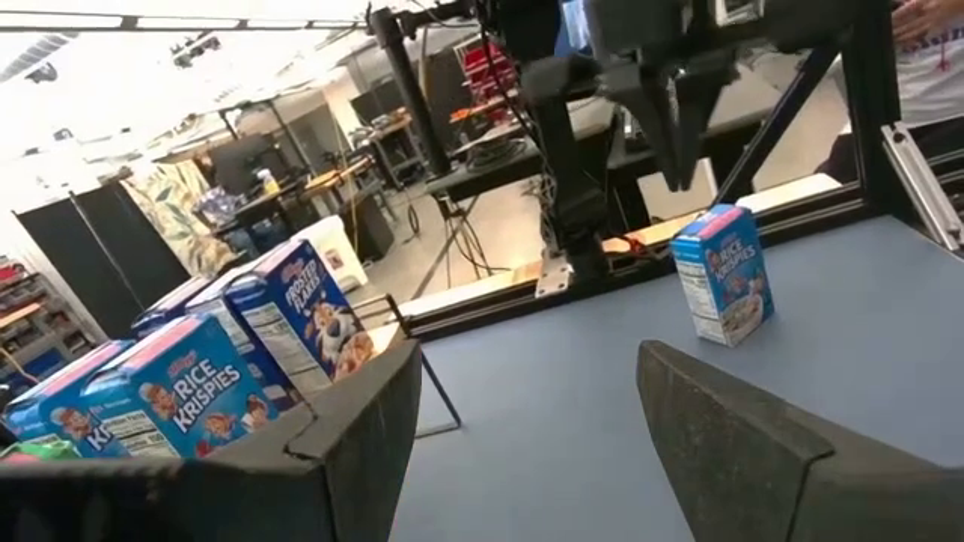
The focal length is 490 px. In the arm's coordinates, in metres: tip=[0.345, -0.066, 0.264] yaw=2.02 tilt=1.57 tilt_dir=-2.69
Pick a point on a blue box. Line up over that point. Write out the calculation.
Blue box: pixel (286, 295)
Where the gripper would land: below the image
Gap right in the image ≈ -0.189 m
Gap up in the image ≈ 0.258 m
Image right, in the arm's axes = (cos(yaw), sin(yaw)) = (cos(2.02), sin(2.02)) = (-0.434, 0.901)
Image up, in the arm's axes = (-sin(yaw), cos(yaw)) = (-0.901, -0.434)
Move = gap right × image right + gap up × image up = -0.189 × (-0.434, 0.901) + 0.258 × (-0.901, -0.434) = (-0.150, -0.282) m
New position = tip + move = (0.345, -0.066) + (-0.150, -0.282) = (0.195, -0.348) m
Length of the move = √((-0.150)² + (-0.282)²) = 0.319 m
Lined up to begin with (within 0.02 m)? 0.319 ≥ 0.02, so no
